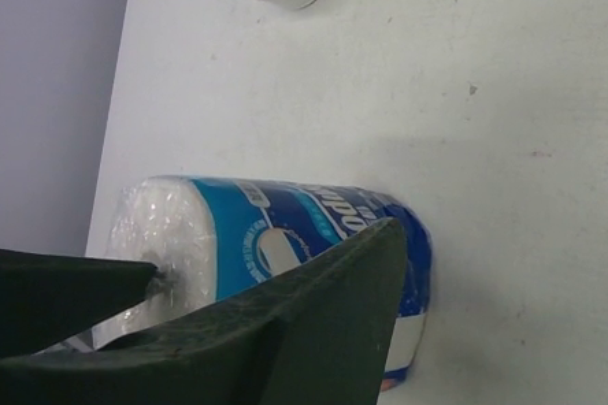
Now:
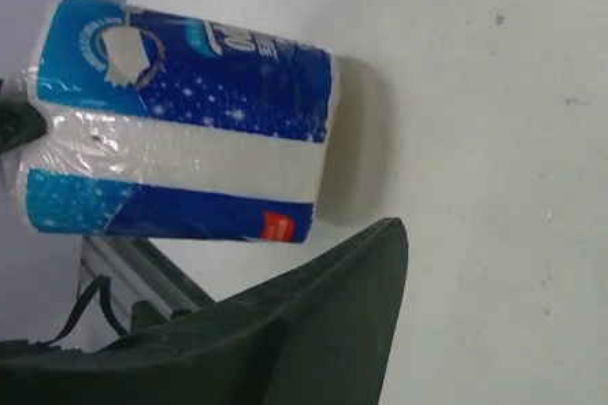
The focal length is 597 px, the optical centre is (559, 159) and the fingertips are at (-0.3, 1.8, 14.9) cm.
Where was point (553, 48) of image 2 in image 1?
[520, 110]
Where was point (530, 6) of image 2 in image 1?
[499, 77]
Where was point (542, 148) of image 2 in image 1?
[514, 196]
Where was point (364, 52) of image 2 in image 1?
[351, 126]
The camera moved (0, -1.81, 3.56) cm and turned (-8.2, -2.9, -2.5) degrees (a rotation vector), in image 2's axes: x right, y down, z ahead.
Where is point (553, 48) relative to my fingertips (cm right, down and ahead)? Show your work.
Same point in image 1: (520, 110)
Lens distortion: small
Without the rotation = (520, 110) rotated by (8.2, 2.9, 2.5) degrees = (554, 22)
Disparity in y = 22 - 48 = -26 px
Pixels from centre = 22 - 159 = -137 px
Depth = (focal length * move down - pixels from centre * move ahead) / disparity = (597 * (-1.81) - (-137) * 3.56) / (-26) = (-1080.57 - (-487.72)) / (-26) = -592.85 / (-26) = 22.8 cm
Right of the camera = (x - centre x) * depth / focal length = (553 - 559) * 22.8 / 597 = -0.2 cm
Down from the camera = (y - centre y) * depth / focal length = (48 - 159) * 22.8 / 597 = -4.2 cm
Offset = (right, down, depth) - fingertips = (-0.2, -4.2, 22.8) - (-0.3, 1.8, 14.9) = (0.1, -6.0, 7.9) cm
Would closing now pinch that exact spot? no
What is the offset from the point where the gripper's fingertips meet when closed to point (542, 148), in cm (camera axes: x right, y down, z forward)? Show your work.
Same point in image 1: (514, 196)
Lens distortion: small
Without the rotation = (514, 196) rotated by (8.2, 2.9, 2.5) degrees = (545, 109)
Disparity in y = 109 - 148 = -39 px
Pixels from centre = 109 - 159 = -50 px
Depth = (focal length * move down - pixels from centre * move ahead) / disparity = (597 * (-1.81) - (-50) * 3.56) / (-39) = (-1080.57 - (-178)) / (-39) = -902.57 / (-39) = 23.1 cm
Right of the camera = (x - centre x) * depth / focal length = (542 - 559) * 23.1 / 597 = -0.7 cm
Down from the camera = (y - centre y) * depth / focal length = (148 - 159) * 23.1 / 597 = -0.4 cm
Offset = (right, down, depth) - fingertips = (-0.7, -0.4, 23.1) - (-0.3, 1.8, 14.9) = (-0.4, -2.2, 8.2) cm
Would closing now pinch that exact spot? no
